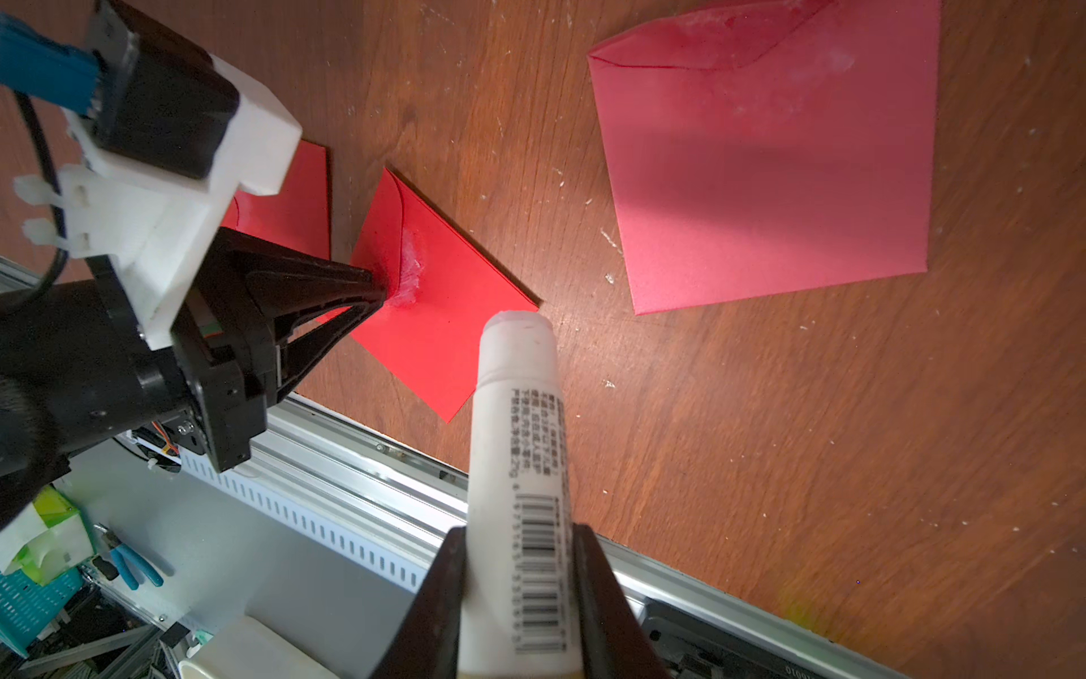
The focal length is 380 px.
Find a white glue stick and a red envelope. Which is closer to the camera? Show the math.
White glue stick: at (518, 609), depth ~ 7.0 cm
Red envelope: at (767, 107), depth ~ 14.2 cm
Depths: 7.0 < 14.2
Closer to the camera: white glue stick
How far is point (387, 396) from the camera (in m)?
0.265
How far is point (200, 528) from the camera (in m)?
0.437
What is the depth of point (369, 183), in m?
0.208
